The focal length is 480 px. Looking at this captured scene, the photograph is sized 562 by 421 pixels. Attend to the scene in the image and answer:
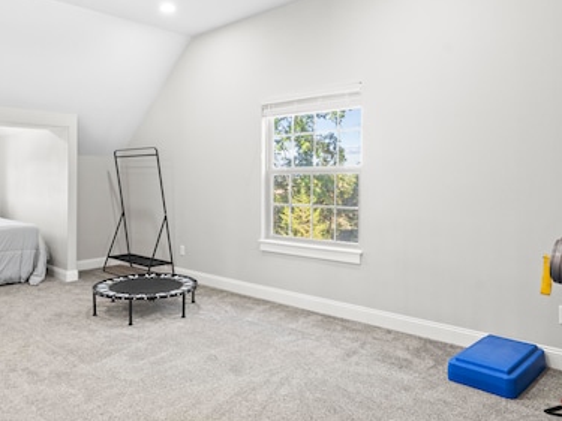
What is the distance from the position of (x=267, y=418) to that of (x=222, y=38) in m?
4.00

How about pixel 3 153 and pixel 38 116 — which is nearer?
pixel 38 116

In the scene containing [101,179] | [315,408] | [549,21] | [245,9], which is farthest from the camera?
[101,179]

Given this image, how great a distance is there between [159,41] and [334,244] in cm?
305

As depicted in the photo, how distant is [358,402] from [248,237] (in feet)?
8.27

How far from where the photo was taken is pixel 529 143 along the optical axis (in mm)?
3322

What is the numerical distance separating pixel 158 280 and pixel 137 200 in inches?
77.1

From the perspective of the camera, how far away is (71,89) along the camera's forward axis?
17.1ft

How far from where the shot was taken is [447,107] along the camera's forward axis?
3.65 m

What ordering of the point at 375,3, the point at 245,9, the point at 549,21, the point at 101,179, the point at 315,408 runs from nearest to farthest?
the point at 315,408
the point at 549,21
the point at 375,3
the point at 245,9
the point at 101,179

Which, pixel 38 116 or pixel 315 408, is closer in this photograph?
pixel 315 408

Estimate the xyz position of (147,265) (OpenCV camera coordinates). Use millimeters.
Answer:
(-1570, 642, 5530)

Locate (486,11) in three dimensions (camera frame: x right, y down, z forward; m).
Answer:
(1.43, -1.40, 3.43)

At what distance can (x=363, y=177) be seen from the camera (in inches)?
163

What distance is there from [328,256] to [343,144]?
40.3 inches

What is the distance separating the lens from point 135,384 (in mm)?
2877

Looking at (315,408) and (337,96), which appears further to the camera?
(337,96)

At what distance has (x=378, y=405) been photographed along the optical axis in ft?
9.01

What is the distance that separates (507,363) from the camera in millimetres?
2985

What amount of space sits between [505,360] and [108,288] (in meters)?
3.17

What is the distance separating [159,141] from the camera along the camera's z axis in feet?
19.3

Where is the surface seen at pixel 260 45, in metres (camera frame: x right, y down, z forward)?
(-0.22, -1.69, 4.80)

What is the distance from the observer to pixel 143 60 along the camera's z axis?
5391mm
